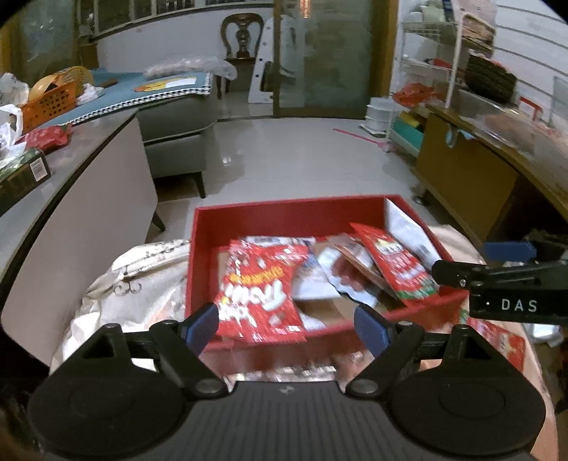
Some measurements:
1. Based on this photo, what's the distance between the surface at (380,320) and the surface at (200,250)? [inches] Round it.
9
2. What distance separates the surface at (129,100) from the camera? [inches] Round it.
23
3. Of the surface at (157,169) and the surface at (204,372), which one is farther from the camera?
surface at (157,169)
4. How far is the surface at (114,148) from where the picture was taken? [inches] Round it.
17
